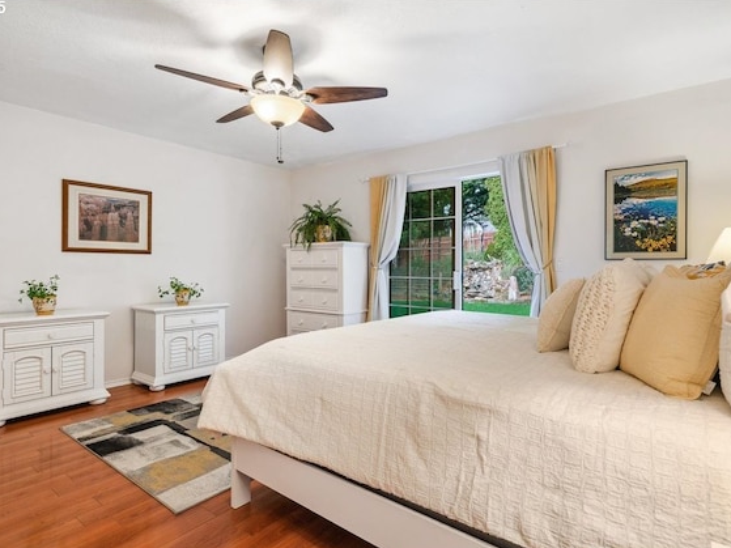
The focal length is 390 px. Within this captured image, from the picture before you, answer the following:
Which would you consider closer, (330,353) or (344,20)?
(330,353)

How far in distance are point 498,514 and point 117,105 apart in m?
3.78

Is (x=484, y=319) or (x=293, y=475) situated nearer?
(x=293, y=475)

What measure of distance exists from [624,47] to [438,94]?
3.87 feet

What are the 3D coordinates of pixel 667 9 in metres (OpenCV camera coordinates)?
(1.54, -1.34, 2.01)

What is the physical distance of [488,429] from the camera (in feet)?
3.71

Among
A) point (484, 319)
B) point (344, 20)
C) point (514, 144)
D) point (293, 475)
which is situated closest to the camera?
point (293, 475)

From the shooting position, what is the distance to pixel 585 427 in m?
1.00

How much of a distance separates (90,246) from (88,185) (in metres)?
0.57

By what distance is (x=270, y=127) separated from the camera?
368 centimetres

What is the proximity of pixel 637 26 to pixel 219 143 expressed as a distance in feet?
12.0

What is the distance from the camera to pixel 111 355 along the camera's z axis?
377cm

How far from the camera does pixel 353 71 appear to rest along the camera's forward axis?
8.68ft

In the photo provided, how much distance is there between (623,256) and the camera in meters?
3.10

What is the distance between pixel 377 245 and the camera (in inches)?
177

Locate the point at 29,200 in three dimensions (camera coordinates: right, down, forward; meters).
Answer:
(-2.83, -0.62, 3.30)

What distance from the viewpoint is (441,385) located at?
128 centimetres

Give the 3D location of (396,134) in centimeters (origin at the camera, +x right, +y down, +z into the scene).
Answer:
(31, -138, 389)

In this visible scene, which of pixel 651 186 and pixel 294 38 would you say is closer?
pixel 294 38

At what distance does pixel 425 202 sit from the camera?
4.34 metres

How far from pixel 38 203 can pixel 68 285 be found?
740 millimetres

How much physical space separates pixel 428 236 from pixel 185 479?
3.17m

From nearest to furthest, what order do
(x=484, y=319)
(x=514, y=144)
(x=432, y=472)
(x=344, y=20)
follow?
(x=432, y=472) < (x=344, y=20) < (x=484, y=319) < (x=514, y=144)
